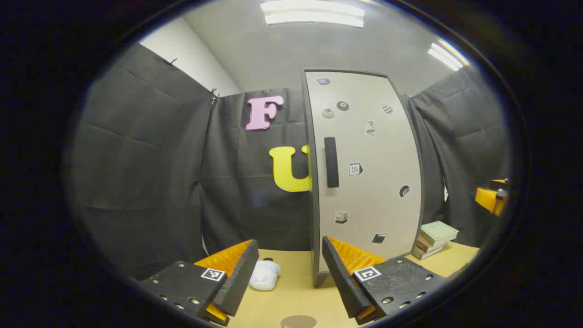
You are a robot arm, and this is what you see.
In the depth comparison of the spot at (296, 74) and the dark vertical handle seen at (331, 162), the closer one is the dark vertical handle seen at (331, 162).
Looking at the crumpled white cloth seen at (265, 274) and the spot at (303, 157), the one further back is the spot at (303, 157).
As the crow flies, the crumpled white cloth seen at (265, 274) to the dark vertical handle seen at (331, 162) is 54.6 centimetres.
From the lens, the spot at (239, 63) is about 182.6 centimetres away.
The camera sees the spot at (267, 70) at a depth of 209.2 centimetres.
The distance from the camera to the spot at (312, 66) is 194.6 centimetres.
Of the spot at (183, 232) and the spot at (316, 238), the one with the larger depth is the spot at (183, 232).
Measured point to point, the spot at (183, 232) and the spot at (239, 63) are 271.0 centimetres apart.
